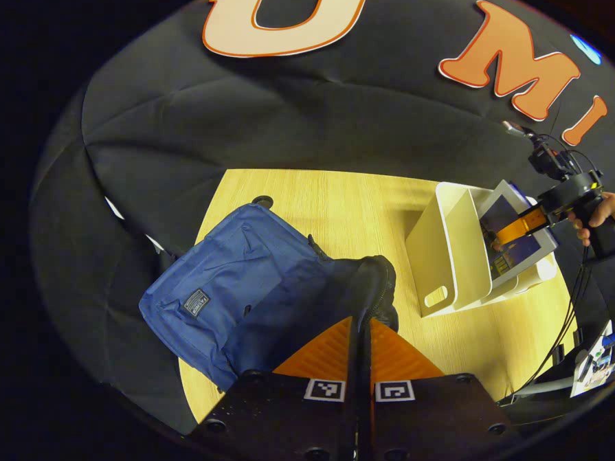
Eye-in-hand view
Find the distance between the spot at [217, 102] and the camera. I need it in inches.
13.6
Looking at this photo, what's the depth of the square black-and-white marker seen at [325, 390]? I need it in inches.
2.4
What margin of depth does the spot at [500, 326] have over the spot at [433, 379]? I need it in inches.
10.5
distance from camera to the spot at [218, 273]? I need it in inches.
12.0
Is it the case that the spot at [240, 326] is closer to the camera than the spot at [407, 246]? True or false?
True
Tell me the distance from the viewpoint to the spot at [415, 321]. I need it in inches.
14.5
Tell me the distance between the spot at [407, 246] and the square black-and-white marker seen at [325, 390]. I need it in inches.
18.1
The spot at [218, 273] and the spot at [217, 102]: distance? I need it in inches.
14.3
